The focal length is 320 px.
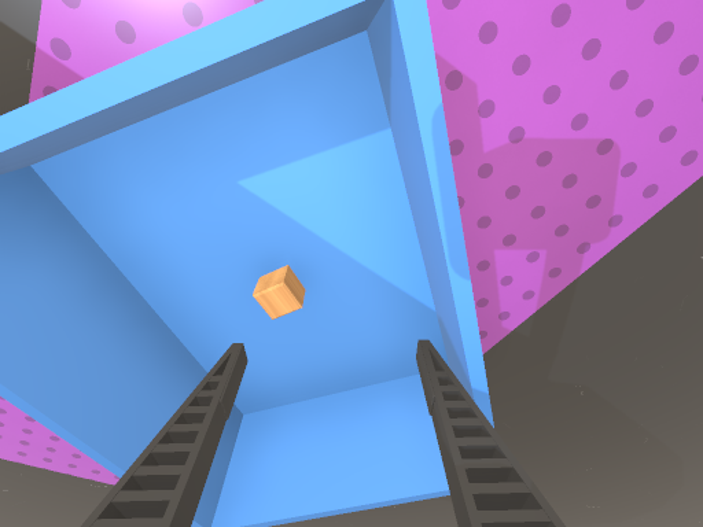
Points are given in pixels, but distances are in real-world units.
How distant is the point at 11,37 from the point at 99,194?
0.194 feet

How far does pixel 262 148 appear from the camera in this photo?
13.5 cm

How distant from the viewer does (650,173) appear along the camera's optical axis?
5.81 inches

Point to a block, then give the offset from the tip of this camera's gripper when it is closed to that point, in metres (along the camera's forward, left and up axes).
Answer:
[279,293], offset (0.019, 0.026, 0.023)

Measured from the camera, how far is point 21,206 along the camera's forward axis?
128 mm

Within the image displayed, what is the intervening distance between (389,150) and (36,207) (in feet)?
0.496

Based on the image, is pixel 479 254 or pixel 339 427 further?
pixel 339 427

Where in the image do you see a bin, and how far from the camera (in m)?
(223, 213), 0.150 m

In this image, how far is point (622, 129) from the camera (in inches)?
5.40

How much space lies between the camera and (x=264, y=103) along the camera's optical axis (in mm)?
126

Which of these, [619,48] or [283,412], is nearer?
[619,48]

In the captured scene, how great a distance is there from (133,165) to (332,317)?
121 mm

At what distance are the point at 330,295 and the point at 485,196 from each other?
0.094m

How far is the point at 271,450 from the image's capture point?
0.659 ft

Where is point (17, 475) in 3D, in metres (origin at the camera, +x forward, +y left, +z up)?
(0.276, 0.291, -0.185)

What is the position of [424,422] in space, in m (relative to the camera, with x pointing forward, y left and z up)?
(0.185, -0.043, -0.092)

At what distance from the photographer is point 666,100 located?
0.132 metres

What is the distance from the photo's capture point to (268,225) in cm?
15.4
